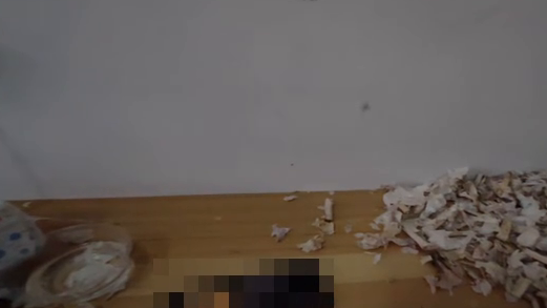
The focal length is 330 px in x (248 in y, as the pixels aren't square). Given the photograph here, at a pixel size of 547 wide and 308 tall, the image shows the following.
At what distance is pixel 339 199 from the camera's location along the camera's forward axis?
0.504m

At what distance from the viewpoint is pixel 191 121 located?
564mm

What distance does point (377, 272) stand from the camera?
370mm

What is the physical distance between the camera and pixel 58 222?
506 mm

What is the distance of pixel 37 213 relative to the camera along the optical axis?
0.538 m

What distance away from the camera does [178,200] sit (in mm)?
536

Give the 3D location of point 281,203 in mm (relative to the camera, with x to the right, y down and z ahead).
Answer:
(16, 100, 506)

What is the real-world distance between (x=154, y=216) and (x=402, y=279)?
350mm

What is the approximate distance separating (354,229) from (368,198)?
0.266 feet

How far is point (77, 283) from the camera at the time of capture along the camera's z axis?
16.16 inches

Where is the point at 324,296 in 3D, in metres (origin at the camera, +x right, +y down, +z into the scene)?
(0.056, 0.206, 0.344)

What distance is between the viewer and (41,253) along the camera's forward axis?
439 mm

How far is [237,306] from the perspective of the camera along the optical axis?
1.130 ft

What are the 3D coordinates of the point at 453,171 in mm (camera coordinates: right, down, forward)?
(272, 33, 456)
